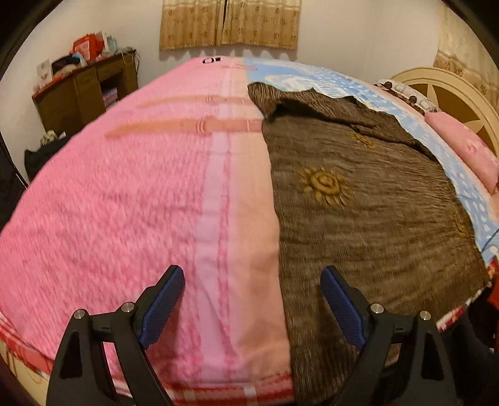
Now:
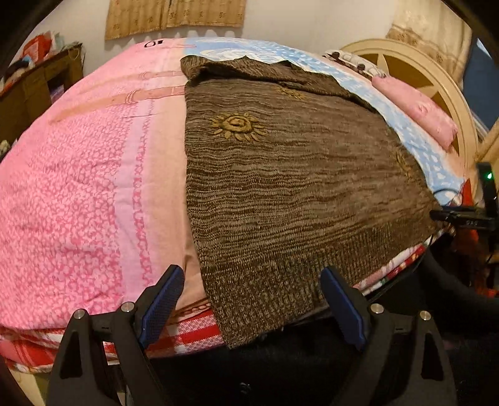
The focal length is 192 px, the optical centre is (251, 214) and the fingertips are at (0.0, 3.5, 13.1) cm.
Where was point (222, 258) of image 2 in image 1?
[311, 333]
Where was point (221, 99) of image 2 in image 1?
[303, 145]
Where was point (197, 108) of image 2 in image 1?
[282, 156]
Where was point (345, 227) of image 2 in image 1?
[410, 300]
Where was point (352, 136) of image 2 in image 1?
[420, 196]
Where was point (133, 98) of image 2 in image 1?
[205, 128]
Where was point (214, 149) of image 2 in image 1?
[306, 212]
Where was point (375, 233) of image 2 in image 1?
[431, 302]
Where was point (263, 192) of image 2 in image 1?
[351, 266]
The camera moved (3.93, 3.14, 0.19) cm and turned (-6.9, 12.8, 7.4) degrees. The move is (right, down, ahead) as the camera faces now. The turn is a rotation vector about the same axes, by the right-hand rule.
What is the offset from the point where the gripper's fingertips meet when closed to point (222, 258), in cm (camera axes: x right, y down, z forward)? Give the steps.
Match in image 1: (311, 333)
Lens distortion: too large to triangulate
Depth ≈ 11.0 cm
Right of the camera = (x - centre x) × depth / focal length = (222 - 251) × 11.0 / 192 = -1.7 cm
Down from the camera = (y - centre y) × depth / focal length = (258 - 214) × 11.0 / 192 = 2.5 cm
Offset = (right, down, depth) - fingertips = (-1.7, 2.5, 11.0) - (0.0, 3.5, 13.1) = (-1.7, -1.0, -2.1) cm
Between the fingers? maybe
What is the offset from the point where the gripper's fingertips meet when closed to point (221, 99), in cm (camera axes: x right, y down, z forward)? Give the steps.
Match in image 1: (303, 145)
Lens distortion: too large to triangulate
Depth ≈ 20.5 cm
Right of the camera ≈ -3.7 cm
Down from the camera ≈ -14.3 cm
Offset = (right, down, depth) - fingertips = (-3.7, -14.3, 20.5) - (0.0, 3.5, 13.1) = (-3.7, -17.8, 7.4) cm
Between the fingers? no
